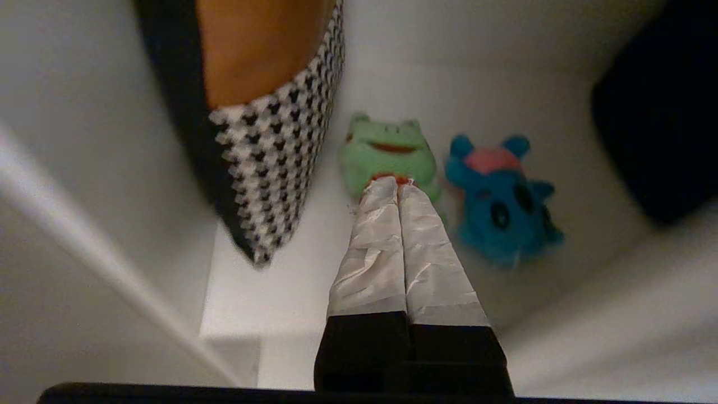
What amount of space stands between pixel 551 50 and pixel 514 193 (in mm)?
396

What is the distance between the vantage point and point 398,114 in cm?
59.9

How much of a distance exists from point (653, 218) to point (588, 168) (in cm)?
11.0

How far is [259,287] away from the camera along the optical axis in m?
0.404

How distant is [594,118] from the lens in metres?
0.645

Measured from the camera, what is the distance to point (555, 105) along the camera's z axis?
0.657 m

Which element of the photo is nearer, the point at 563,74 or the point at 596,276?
the point at 596,276

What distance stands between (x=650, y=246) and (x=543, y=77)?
0.378 m

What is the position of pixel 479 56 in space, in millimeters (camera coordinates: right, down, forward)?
(218, -277, 668)

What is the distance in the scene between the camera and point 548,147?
58.5cm

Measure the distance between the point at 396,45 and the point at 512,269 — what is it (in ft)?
1.410

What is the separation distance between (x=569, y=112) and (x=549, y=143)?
11.0cm

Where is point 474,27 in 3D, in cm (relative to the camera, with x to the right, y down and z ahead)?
(19.6, -30.8, 62.4)

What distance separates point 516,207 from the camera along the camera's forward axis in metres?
0.420

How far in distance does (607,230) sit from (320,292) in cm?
39.4

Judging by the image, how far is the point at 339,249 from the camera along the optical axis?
43.4cm

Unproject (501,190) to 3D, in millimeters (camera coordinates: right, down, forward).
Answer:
(168, -20, 435)

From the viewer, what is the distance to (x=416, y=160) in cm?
45.6

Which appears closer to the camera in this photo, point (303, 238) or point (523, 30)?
point (303, 238)

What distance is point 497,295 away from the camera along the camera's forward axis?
0.420 metres

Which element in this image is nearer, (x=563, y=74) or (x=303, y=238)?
(x=303, y=238)
